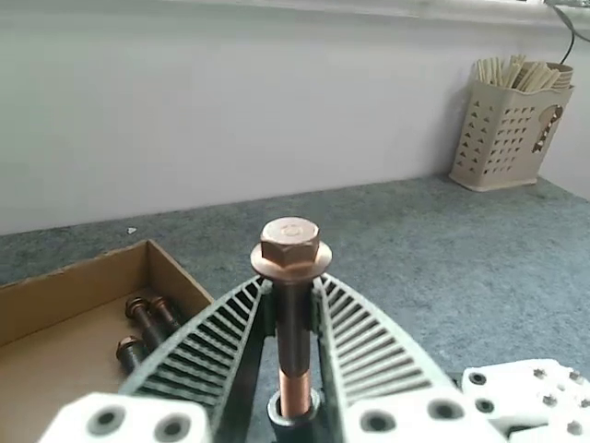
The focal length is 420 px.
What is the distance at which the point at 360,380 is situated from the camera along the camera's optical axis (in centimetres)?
8.6

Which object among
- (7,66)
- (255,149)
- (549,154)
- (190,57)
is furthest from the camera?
(549,154)

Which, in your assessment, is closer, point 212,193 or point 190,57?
point 190,57

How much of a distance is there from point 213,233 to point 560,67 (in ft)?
1.93

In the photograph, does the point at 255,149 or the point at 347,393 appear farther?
the point at 255,149

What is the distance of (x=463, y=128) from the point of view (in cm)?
65.2

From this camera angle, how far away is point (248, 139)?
52.2 cm

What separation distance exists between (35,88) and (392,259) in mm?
404

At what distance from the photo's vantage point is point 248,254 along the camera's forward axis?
0.46 metres

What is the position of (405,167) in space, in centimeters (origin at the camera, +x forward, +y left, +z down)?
(66.5, -17.5, -8.5)

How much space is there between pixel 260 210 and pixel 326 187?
12.2cm

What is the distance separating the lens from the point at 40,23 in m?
0.38

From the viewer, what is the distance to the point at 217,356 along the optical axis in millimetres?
97

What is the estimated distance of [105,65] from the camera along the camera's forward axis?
417 millimetres

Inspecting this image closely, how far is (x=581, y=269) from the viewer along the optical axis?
1.604 feet

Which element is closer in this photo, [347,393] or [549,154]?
[347,393]

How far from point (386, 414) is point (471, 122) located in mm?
643

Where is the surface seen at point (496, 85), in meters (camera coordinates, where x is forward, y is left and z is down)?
(0.592, -0.285, -0.192)

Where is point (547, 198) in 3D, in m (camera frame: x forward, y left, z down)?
(0.658, -0.396, -0.035)

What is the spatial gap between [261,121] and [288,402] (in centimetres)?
42.1

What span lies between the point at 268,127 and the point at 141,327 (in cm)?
29.2

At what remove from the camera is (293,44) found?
490mm

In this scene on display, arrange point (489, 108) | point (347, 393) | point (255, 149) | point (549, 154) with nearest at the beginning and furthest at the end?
point (347, 393) → point (255, 149) → point (489, 108) → point (549, 154)
